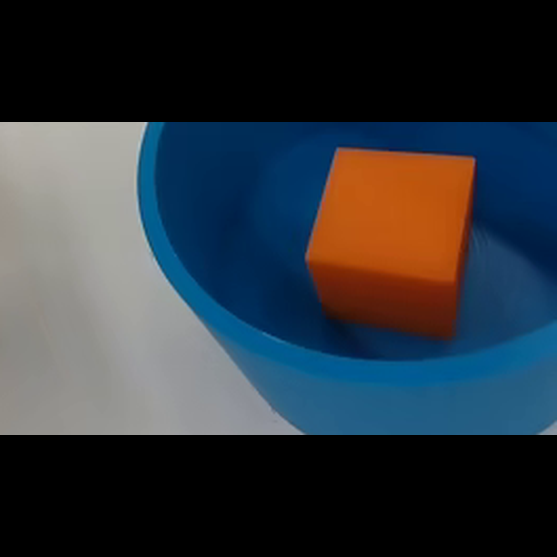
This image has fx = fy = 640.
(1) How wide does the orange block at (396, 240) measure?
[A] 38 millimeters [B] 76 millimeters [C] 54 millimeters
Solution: [C] 54 millimeters
